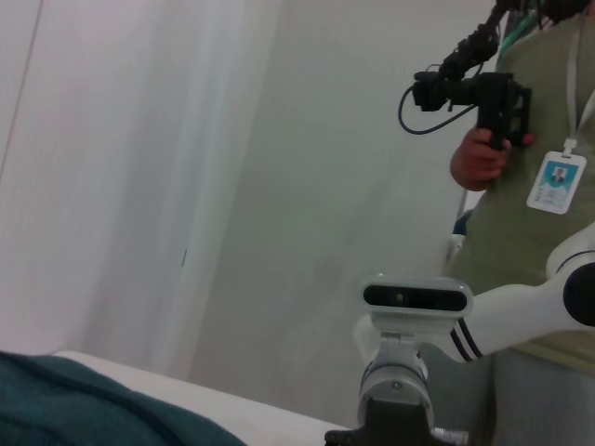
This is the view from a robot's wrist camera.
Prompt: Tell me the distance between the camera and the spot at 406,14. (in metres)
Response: roughly 1.67 metres

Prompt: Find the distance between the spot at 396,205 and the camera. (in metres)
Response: roughly 1.69 metres

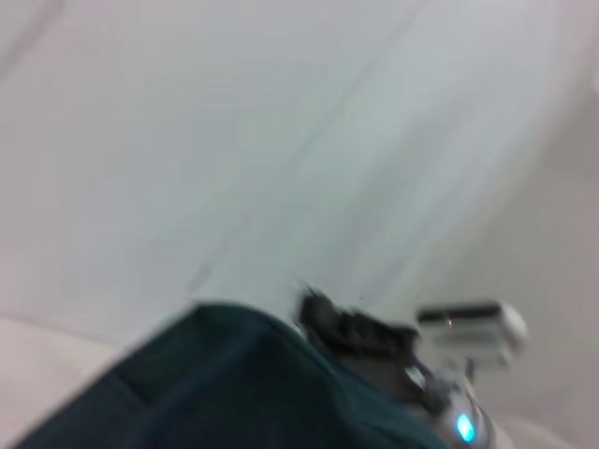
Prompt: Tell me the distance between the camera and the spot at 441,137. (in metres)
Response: roughly 1.04 metres

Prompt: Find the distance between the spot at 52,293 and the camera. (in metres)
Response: roughly 0.57 metres

